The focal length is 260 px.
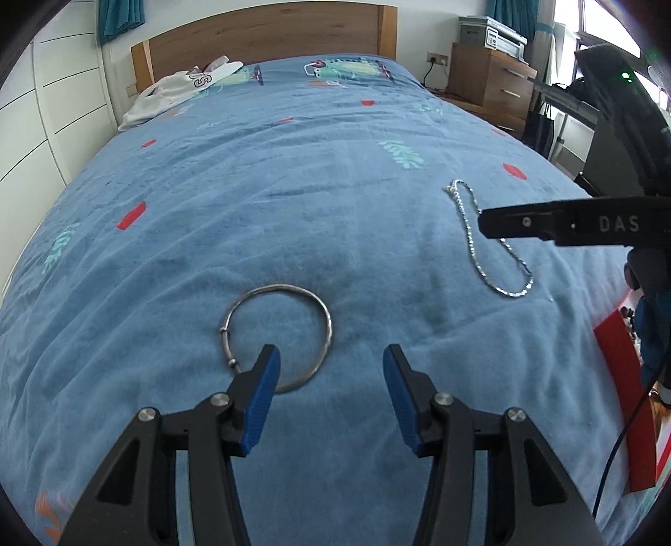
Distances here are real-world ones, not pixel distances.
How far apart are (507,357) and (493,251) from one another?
0.321 feet

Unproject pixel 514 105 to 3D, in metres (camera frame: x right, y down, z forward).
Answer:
(1.211, -1.170, 1.069)

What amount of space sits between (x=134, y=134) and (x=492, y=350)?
1013 millimetres

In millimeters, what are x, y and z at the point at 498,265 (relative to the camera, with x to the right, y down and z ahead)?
(138, -14, 180)

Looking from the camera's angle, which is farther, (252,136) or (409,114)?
(409,114)

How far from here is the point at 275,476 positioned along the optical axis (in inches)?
3.93

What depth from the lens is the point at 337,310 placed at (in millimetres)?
158

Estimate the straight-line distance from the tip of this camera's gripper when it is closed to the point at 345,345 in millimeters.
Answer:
16

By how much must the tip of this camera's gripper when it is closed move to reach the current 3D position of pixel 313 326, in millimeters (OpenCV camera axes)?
(-11, -9, 21)

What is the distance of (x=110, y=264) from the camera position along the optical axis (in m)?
0.18

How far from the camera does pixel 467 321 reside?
0.492 feet

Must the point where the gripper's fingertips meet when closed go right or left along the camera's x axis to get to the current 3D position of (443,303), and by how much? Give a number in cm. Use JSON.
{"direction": "right", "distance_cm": 7.4}

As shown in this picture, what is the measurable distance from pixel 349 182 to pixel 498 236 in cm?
15.8

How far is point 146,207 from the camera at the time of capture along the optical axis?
233 mm

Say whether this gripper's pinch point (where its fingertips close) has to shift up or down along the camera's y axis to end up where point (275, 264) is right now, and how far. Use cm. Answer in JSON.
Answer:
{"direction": "up", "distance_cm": 4.7}

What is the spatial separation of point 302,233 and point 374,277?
67mm

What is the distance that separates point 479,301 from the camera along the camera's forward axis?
0.16 m

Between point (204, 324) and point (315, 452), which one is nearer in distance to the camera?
point (315, 452)

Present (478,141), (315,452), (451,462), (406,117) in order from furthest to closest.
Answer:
(406,117)
(478,141)
(315,452)
(451,462)

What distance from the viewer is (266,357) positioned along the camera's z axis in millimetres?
104

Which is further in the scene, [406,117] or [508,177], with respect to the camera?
[406,117]

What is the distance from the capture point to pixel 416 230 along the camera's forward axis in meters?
0.20

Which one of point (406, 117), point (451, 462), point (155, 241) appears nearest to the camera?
point (451, 462)

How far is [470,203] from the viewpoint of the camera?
236 millimetres

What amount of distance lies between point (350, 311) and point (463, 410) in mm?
97

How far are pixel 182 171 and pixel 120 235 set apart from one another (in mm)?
130

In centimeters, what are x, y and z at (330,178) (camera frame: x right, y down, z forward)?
(-0.1, -10.7, 25.1)
